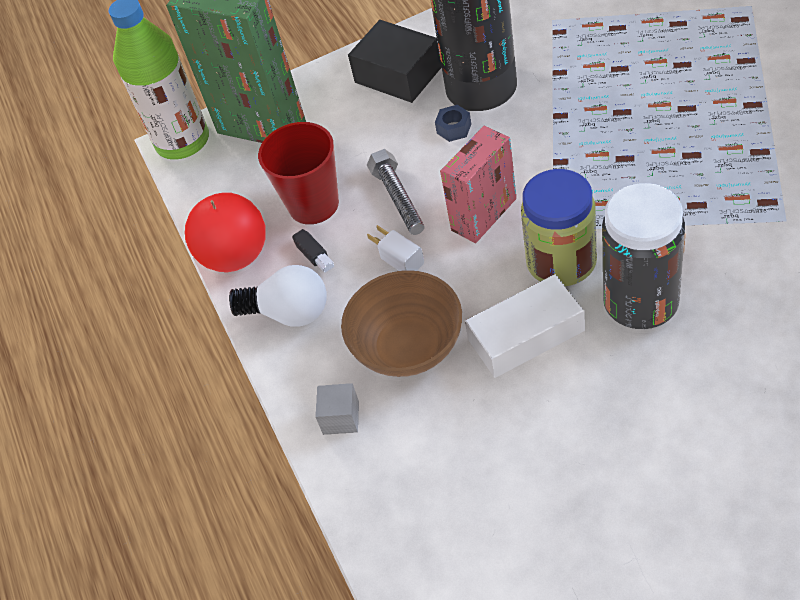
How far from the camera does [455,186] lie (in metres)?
1.01

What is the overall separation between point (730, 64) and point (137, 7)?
1.944 ft

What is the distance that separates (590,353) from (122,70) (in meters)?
0.53

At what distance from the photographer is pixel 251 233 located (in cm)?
105.0

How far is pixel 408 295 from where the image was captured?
1020 millimetres

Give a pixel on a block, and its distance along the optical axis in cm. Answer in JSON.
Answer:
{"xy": [337, 409], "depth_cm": 94.5}

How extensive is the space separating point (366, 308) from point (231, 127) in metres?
0.30

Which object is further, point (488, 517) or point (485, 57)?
point (485, 57)

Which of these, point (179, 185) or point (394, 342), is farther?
point (179, 185)

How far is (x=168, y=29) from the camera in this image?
2.52 m

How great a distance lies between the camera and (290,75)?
114.1cm

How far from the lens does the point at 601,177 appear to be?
3.575ft

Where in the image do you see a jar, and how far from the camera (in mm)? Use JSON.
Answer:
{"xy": [559, 226], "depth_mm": 950}

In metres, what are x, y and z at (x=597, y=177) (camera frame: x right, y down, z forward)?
(0.191, -0.118, 1.091)

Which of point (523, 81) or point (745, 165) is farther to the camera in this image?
point (523, 81)

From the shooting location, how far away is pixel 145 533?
1785 mm

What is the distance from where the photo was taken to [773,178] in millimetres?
1057

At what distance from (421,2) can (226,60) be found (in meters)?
1.42

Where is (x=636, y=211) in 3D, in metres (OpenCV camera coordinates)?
(0.188, -0.070, 0.898)
